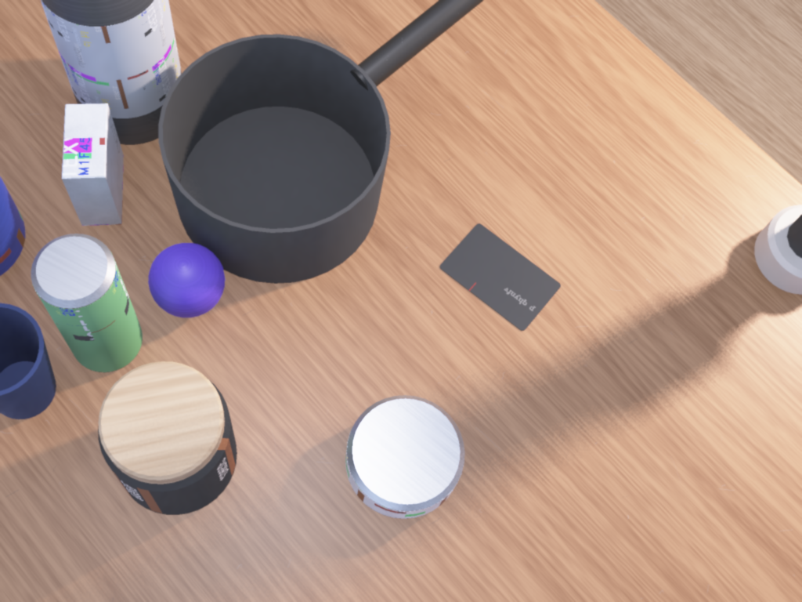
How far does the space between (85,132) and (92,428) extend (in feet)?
0.72

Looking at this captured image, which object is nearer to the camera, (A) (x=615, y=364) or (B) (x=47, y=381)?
(B) (x=47, y=381)

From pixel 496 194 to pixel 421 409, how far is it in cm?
21.4

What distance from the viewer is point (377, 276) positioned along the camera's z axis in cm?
83.4

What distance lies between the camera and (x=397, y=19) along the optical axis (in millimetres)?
933

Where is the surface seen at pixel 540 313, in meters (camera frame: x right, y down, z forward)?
(0.111, 0.010, 0.834)

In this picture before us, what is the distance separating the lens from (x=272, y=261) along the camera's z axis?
783mm

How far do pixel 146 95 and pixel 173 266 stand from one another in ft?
0.47

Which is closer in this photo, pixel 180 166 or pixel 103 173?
pixel 103 173

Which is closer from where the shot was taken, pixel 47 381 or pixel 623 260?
pixel 47 381

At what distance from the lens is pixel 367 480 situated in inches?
28.90

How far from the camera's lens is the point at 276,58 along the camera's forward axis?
824 millimetres

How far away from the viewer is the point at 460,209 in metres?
0.86

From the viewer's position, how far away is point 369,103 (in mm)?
812

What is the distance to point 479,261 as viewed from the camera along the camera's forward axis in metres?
0.85

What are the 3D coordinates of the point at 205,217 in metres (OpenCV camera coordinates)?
(-0.140, -0.060, 0.746)

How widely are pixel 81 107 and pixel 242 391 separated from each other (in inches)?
9.61

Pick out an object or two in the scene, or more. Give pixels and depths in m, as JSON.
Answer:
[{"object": "card", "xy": [500, 277], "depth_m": 0.842}, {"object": "pot", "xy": [285, 147], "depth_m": 0.868}]
